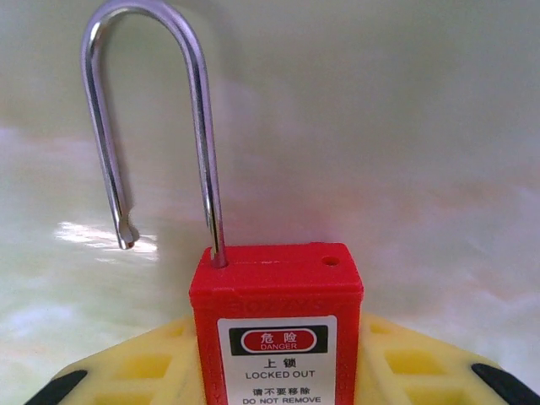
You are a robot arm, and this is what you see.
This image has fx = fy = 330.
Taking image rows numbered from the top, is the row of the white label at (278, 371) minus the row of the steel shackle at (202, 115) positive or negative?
positive
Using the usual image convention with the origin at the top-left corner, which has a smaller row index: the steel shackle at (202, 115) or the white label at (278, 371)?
the steel shackle
